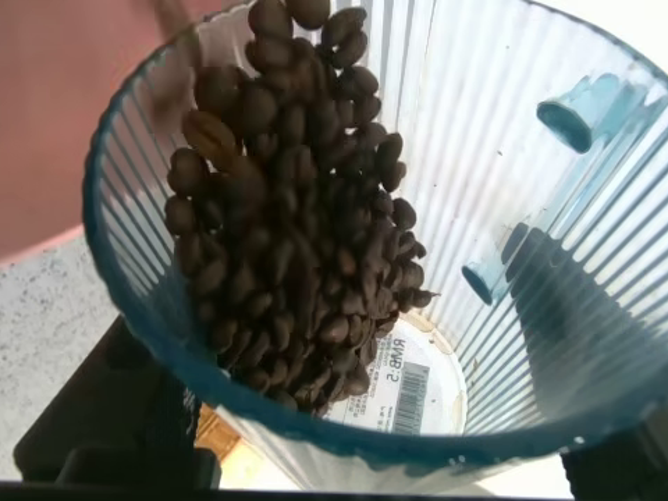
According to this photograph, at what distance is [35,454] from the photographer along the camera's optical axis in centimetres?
6.4

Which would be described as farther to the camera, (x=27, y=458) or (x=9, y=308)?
(x=9, y=308)

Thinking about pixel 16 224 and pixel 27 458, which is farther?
pixel 16 224

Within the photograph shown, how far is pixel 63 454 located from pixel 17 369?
0.893ft

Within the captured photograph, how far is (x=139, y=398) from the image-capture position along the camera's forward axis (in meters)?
0.07

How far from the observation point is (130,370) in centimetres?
7.7

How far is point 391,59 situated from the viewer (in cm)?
12.5

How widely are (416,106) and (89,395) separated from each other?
10.8 centimetres

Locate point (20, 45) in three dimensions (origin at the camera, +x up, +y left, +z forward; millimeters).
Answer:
(53, 82, 116)

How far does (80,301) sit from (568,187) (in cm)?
29.7

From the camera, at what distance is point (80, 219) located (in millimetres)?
117

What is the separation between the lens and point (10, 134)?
11.4 centimetres

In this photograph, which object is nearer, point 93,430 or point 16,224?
point 93,430

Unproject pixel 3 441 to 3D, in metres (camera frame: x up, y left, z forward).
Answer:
(-0.134, 0.232, 0.310)

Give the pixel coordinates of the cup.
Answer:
(611, 237)

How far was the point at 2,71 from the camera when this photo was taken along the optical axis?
11.4 cm

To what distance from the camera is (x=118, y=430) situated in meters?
0.07

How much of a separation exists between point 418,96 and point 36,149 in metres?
0.10
